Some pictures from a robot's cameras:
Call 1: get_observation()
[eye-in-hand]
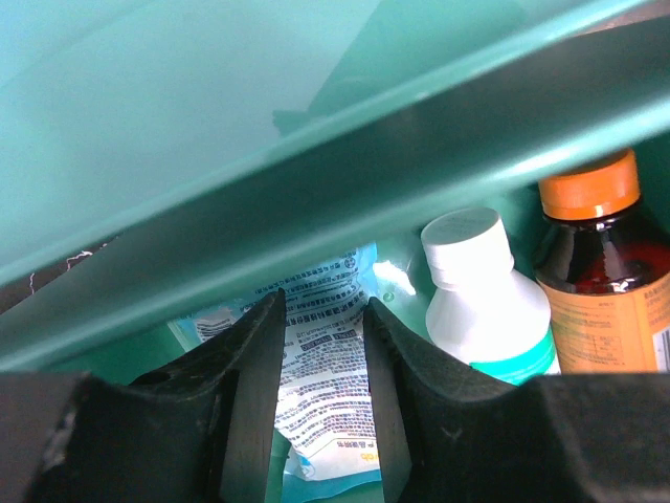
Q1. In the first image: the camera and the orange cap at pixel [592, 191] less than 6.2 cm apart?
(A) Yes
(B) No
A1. B

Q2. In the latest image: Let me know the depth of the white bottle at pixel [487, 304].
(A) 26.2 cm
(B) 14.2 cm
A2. B

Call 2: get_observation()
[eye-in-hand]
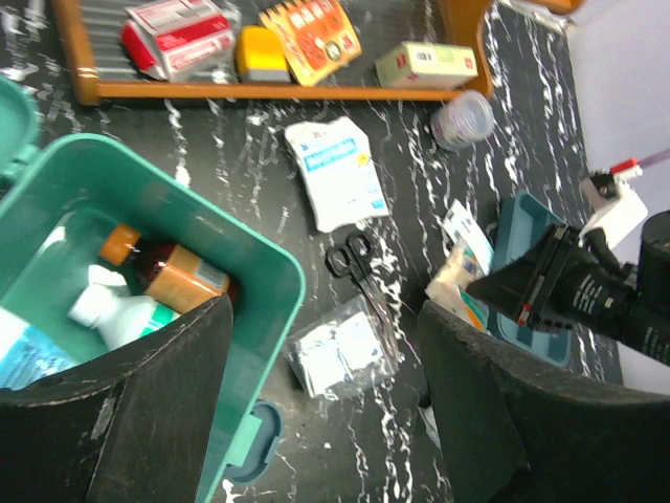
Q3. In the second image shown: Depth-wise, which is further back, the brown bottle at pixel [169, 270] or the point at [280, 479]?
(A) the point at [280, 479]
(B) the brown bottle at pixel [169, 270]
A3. A

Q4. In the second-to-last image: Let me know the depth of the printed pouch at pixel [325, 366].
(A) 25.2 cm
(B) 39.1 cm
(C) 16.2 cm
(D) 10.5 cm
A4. C

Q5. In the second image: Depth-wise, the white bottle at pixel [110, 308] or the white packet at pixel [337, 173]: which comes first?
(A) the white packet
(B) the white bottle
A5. B

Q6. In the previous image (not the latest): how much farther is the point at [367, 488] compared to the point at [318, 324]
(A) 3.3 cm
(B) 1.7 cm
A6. A

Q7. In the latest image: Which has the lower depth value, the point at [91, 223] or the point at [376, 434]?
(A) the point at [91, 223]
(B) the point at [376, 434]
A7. A

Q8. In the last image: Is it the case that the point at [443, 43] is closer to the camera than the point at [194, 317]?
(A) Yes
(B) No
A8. B

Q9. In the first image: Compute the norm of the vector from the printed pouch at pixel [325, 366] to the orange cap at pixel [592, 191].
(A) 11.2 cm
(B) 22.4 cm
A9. A

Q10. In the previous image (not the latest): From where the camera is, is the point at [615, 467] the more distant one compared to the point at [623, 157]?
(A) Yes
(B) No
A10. B

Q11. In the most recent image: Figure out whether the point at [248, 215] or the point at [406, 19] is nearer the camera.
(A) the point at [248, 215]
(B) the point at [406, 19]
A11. A

